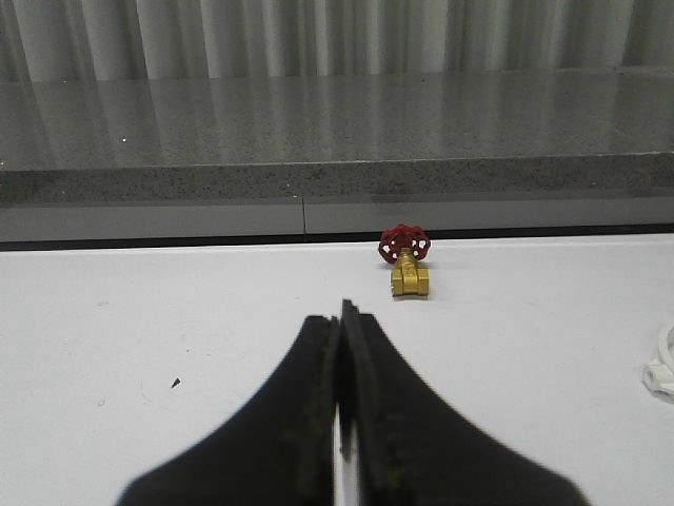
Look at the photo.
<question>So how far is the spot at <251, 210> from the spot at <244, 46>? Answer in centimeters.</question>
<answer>60.5</answer>
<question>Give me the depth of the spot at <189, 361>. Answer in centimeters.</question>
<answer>40.8</answer>
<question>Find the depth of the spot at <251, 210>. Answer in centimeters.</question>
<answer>58.0</answer>
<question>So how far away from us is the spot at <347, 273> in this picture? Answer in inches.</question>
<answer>20.7</answer>
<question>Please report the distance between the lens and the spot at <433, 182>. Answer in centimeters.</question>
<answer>55.2</answer>
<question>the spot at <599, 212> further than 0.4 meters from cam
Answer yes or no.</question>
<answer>Yes.</answer>
